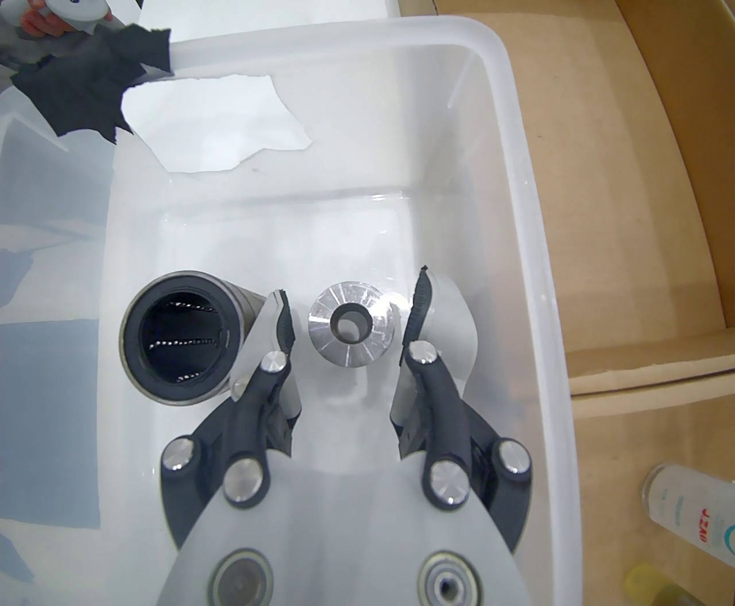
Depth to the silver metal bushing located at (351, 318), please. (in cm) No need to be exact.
12 cm

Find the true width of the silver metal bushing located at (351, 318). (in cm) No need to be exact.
4 cm

